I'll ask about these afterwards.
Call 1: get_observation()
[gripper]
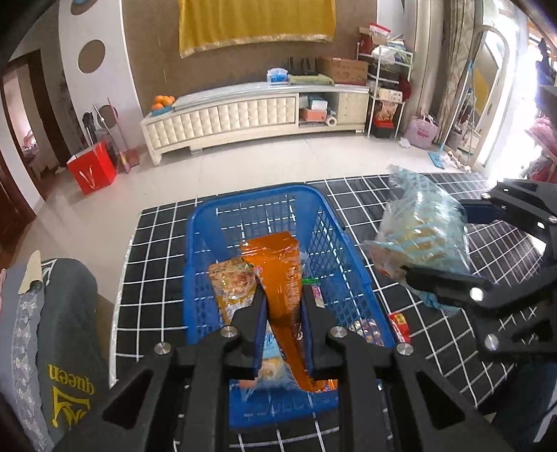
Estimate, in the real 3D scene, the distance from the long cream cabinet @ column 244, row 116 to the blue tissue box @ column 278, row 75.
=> 0.38 m.
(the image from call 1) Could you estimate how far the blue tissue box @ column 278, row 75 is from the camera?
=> 1.23 m.
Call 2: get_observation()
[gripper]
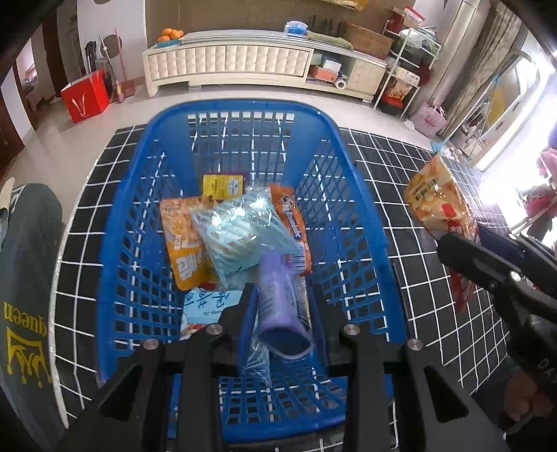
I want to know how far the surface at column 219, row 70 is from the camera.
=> 1.01 m.
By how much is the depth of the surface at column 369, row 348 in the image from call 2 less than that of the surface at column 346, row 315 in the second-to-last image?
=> 0.16 m.
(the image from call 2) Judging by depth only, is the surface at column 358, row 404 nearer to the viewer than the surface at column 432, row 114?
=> Yep.
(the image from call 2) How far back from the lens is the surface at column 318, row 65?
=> 1.10 m.
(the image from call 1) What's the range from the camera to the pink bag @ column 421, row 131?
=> 1.39 m.
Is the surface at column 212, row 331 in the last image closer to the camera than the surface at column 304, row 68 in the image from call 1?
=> Yep.
